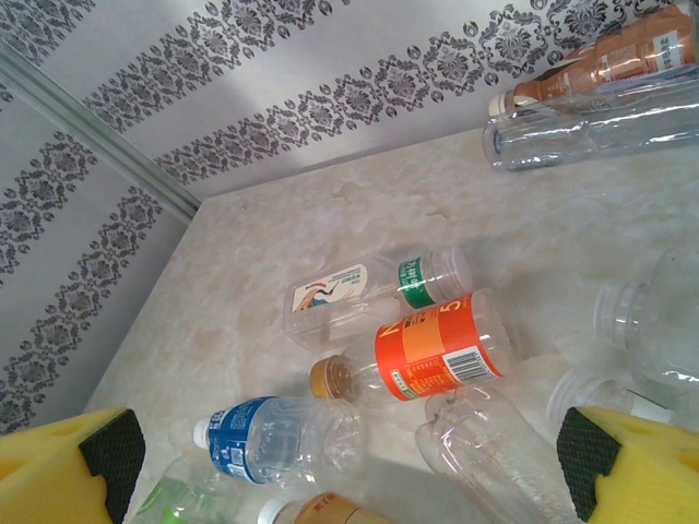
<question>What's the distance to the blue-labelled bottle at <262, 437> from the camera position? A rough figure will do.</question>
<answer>About 13 in.</answer>
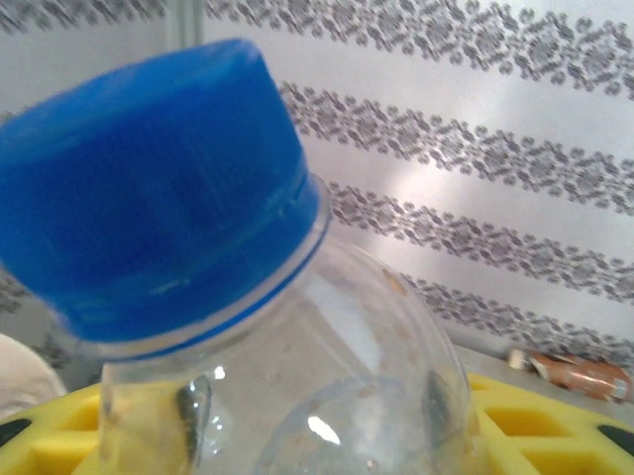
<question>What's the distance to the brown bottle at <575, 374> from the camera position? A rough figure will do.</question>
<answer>About 24 in.</answer>
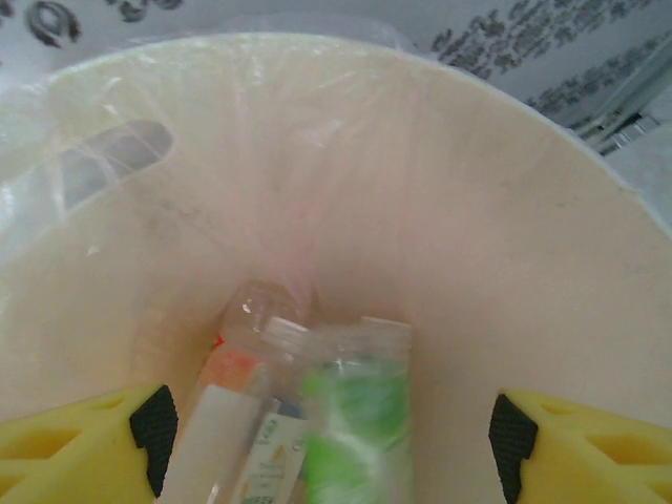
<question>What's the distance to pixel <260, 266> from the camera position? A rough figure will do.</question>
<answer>About 10 in.</answer>
